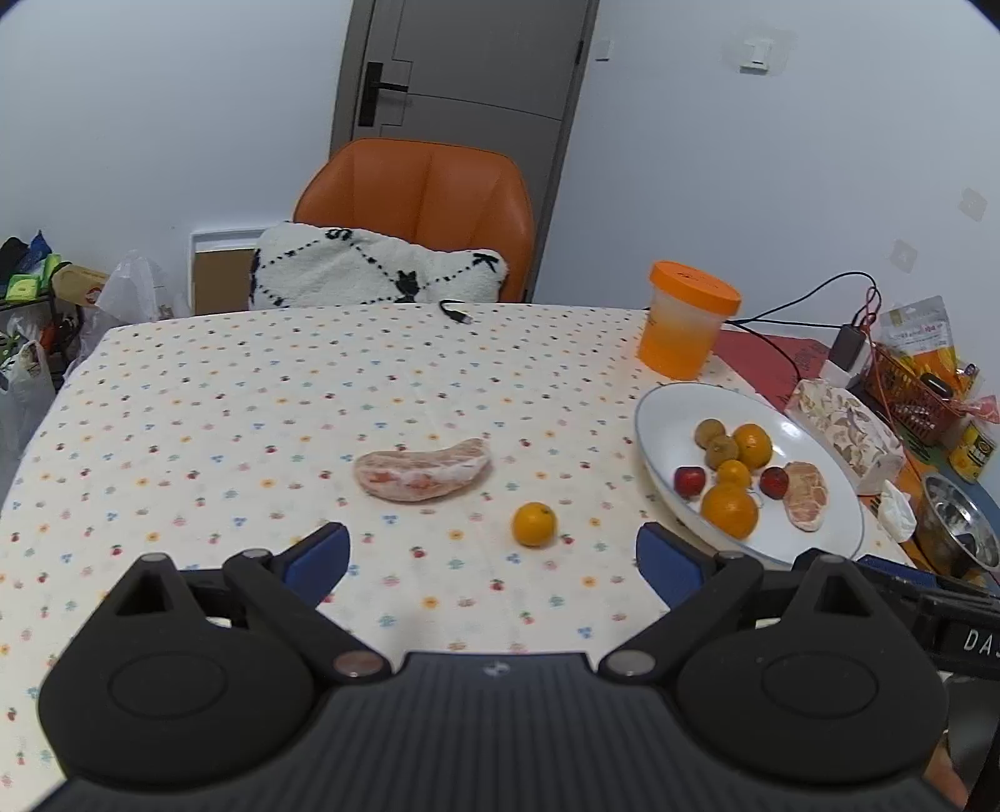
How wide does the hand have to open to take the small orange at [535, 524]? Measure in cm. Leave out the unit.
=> 2.6
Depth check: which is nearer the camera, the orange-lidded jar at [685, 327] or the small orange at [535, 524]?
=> small orange
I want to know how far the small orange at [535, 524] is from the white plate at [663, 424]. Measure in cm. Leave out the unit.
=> 15.7
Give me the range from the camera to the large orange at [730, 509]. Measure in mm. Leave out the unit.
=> 257
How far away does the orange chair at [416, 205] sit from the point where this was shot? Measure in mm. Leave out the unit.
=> 863
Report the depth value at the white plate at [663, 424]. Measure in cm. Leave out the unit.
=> 34.9
